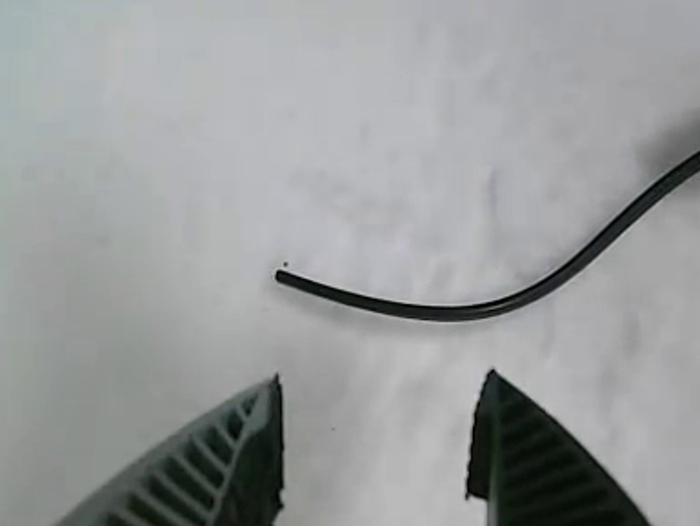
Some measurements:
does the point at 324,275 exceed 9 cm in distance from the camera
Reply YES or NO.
YES
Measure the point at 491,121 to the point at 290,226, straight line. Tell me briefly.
That's roughly 5.6 cm.
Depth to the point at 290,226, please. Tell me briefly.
About 19.7 cm from the camera.
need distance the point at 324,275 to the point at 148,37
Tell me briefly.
I'd say 8.8 cm.
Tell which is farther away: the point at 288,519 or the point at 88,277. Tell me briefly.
The point at 88,277, I'd say.
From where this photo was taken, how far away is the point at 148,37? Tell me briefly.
Roughly 22.5 cm from the viewpoint.
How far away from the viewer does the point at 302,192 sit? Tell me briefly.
20.1 cm from the camera.
